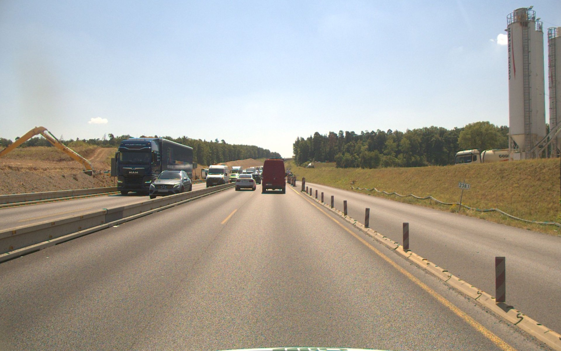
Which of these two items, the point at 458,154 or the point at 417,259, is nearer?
the point at 417,259

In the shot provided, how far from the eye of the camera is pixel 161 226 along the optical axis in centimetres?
1370

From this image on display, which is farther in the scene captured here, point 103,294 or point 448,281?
point 448,281

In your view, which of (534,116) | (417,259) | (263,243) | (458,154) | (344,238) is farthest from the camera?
(458,154)

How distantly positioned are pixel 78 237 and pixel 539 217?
16838 mm

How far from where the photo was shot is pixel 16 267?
7.70m

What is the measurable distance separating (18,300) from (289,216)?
12.0 metres

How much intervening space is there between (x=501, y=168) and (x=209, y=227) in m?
21.3

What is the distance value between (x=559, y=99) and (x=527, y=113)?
1011 centimetres

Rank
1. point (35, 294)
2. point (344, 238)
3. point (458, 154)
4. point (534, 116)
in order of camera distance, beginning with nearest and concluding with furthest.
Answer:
point (35, 294), point (344, 238), point (534, 116), point (458, 154)

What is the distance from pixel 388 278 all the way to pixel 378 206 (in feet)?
53.4

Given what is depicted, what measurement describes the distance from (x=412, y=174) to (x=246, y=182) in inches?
623

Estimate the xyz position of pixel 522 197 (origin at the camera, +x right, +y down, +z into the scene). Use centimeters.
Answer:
(1132, 114, 2254)

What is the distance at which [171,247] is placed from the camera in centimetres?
980

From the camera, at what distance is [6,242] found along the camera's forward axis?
8.08 meters

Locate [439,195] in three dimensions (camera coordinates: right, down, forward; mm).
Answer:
(10413, 1479, 31913)

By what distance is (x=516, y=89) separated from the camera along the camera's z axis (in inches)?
2100

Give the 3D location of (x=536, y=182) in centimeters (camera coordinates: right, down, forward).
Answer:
(1231, 44, 2312)

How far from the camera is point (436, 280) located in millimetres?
6917

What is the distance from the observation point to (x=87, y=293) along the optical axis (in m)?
5.97

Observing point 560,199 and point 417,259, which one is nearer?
point 417,259

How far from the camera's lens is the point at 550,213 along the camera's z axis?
19.0 m

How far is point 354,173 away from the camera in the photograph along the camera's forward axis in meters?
76.5
